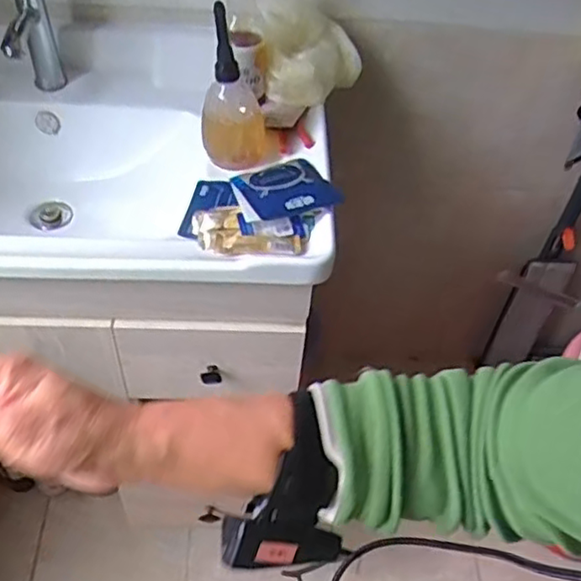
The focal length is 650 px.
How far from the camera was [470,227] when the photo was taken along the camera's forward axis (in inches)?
57.31

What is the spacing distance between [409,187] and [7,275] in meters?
0.835

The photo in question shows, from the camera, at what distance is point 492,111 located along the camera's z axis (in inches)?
43.44

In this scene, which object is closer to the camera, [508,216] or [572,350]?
[572,350]

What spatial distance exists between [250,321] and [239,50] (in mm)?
368

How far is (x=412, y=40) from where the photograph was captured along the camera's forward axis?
0.888 meters

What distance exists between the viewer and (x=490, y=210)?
138.2 cm

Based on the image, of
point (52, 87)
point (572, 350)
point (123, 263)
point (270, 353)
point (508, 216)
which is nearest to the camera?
point (123, 263)

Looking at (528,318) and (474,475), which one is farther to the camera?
(528,318)

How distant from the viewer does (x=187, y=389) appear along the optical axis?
38.77 inches

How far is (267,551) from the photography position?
37.2 centimetres

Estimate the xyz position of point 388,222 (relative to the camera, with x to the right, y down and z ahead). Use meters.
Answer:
(0.213, -0.146, 1.425)

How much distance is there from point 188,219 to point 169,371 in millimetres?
239

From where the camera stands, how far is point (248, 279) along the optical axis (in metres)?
0.782

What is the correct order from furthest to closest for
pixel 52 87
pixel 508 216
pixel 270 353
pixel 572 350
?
pixel 508 216 > pixel 572 350 > pixel 52 87 > pixel 270 353

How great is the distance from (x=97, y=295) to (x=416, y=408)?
21.90 inches

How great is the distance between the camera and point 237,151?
2.941ft

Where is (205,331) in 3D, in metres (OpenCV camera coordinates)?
(-0.117, 0.057, 0.888)

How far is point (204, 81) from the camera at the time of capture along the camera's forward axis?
3.341ft

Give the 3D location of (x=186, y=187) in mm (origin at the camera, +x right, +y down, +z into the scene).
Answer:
(-149, -145, 944)

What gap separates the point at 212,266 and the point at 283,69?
1.155 feet

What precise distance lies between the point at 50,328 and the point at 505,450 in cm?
69.3

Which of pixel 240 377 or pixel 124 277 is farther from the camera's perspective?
pixel 240 377
